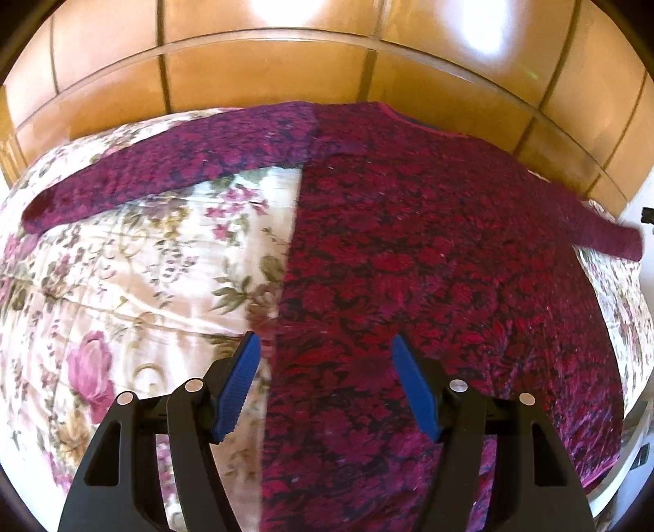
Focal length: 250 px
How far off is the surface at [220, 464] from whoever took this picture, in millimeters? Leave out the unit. 100
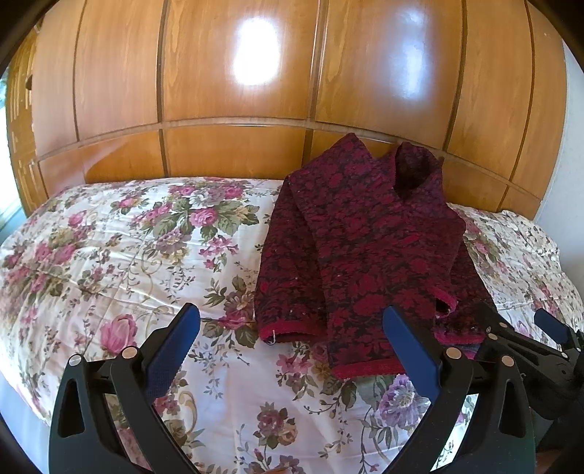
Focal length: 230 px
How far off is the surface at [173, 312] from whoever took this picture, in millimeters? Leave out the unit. 225
